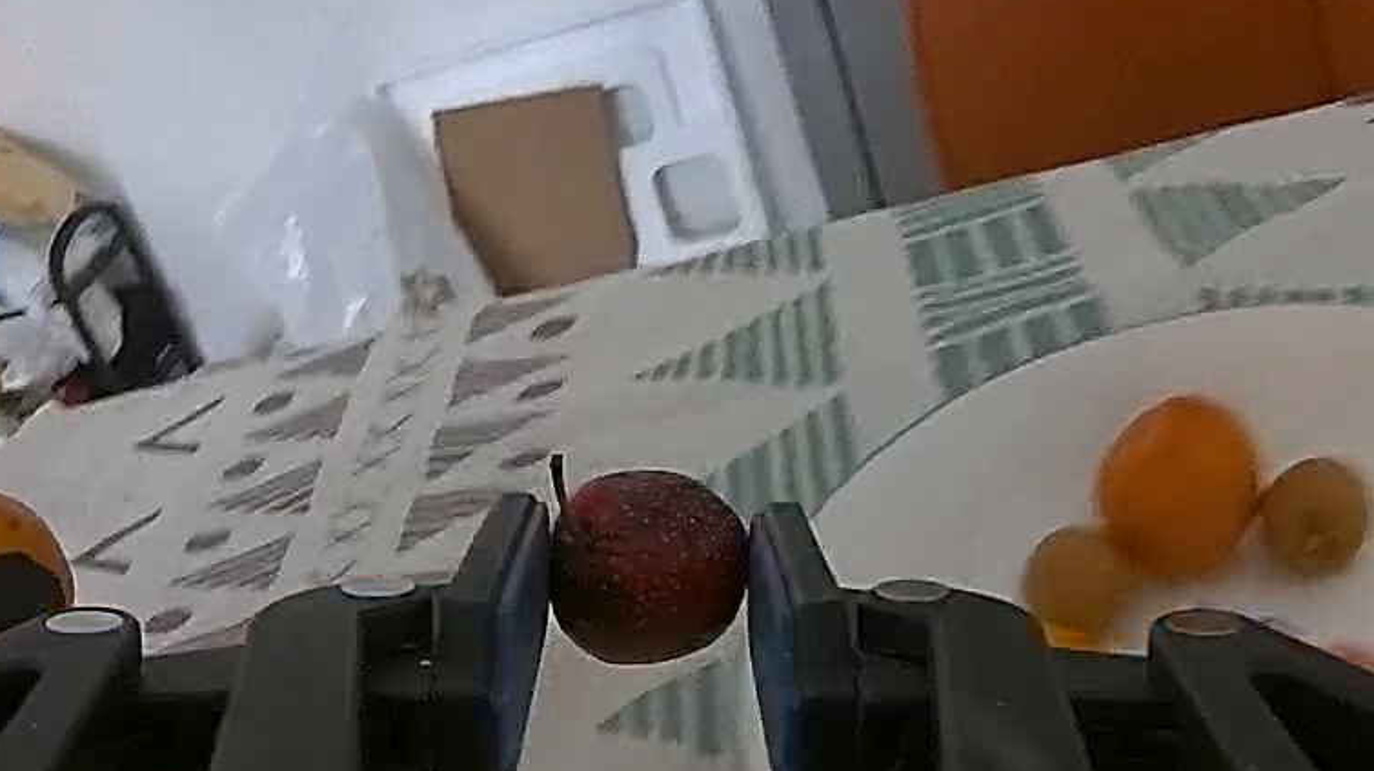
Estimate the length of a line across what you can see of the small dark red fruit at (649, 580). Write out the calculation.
Physical span ≈ 1.9 cm
Opposite edges: (649, 470), (649, 664)
Span in the image = 664 - 470 = 194 px
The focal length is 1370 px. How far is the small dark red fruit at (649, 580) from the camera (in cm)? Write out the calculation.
Distance = focal length × physical span / span in the image = 1370 × 1.9 / 194 = 13.4 cm
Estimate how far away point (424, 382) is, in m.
0.526
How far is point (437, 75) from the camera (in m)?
1.804
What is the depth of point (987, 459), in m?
0.324
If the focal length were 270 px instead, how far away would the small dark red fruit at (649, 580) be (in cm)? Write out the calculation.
Distance = focal length × physical span / span in the image = 270 × 1.9 / 194 = 2.6 cm
